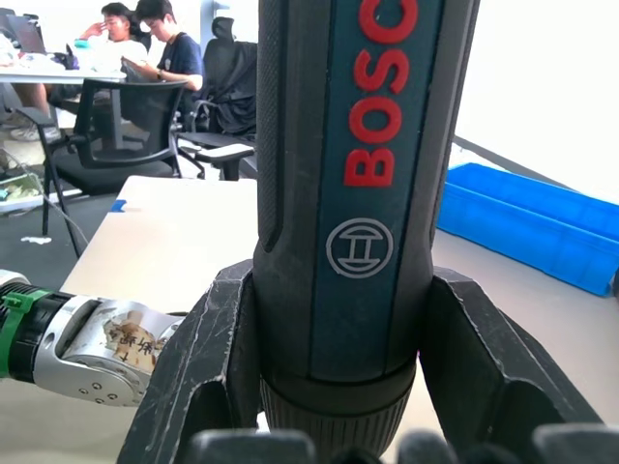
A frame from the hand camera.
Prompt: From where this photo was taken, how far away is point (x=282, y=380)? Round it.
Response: 8 cm

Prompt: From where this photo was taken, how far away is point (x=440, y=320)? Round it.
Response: 8 cm

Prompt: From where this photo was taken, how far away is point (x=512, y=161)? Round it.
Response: 100 cm

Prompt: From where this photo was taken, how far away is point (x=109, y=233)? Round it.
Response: 51 cm

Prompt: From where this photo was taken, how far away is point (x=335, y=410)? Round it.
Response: 8 cm

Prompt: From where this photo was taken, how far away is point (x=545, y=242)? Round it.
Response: 51 cm

